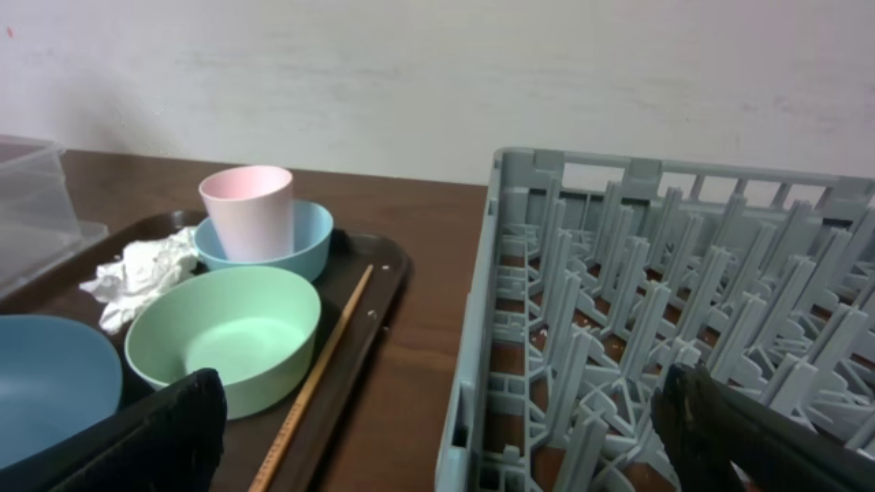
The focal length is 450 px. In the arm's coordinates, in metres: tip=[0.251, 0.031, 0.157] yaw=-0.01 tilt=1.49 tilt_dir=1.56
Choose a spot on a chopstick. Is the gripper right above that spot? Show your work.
Chopstick: pixel (278, 450)
Where the gripper would land: below the image
Error right in the image ≈ -0.089 m
Error up in the image ≈ 0.099 m
Image right, in the arm's axes = (cos(yaw), sin(yaw)) = (cos(-0.01), sin(-0.01)) = (1.000, -0.010)
Image up, in the arm's axes = (-sin(yaw), cos(yaw)) = (0.010, 1.000)
Move = error right · image right + error up · image up = -0.089 · (1.000, -0.010) + 0.099 · (0.010, 1.000) = (-0.088, 0.100) m
New position = tip + move = (0.251, 0.031) + (-0.088, 0.100) = (0.163, 0.131) m
Length of the move = √((-0.088)² + 0.100²) = 0.133 m
Lined up (within 0.02 m)? 0.133 ≥ 0.02, so no
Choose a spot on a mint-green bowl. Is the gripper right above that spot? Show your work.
Mint-green bowl: pixel (233, 323)
Where the gripper would land: below the image
Error right in the image ≈ -0.153 m
Error up in the image ≈ 0.200 m
Image right, in the arm's axes = (cos(yaw), sin(yaw)) = (cos(-0.01), sin(-0.01)) = (1.000, -0.010)
Image up, in the arm's axes = (-sin(yaw), cos(yaw)) = (0.010, 1.000)
Move = error right · image right + error up · image up = -0.153 · (1.000, -0.010) + 0.200 · (0.010, 1.000) = (-0.151, 0.202) m
New position = tip + move = (0.251, 0.031) + (-0.151, 0.202) = (0.100, 0.233) m
Length of the move = √((-0.151)² + 0.202²) = 0.252 m
Lined up (within 0.02 m)? 0.252 ≥ 0.02, so no
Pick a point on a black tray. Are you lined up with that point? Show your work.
Black tray: pixel (49, 295)
Where the gripper would land: below the image
Error right in the image ≈ -0.327 m
Error up in the image ≈ 0.238 m
Image right, in the arm's axes = (cos(yaw), sin(yaw)) = (cos(-0.01), sin(-0.01)) = (1.000, -0.010)
Image up, in the arm's axes = (-sin(yaw), cos(yaw)) = (0.010, 1.000)
Move = error right · image right + error up · image up = -0.327 · (1.000, -0.010) + 0.238 · (0.010, 1.000) = (-0.325, 0.241) m
New position = tip + move = (0.251, 0.031) + (-0.325, 0.241) = (-0.074, 0.272) m
Length of the move = √((-0.325)² + 0.241²) = 0.405 m
Lined up (within 0.02 m)? 0.405 ≥ 0.02, so no
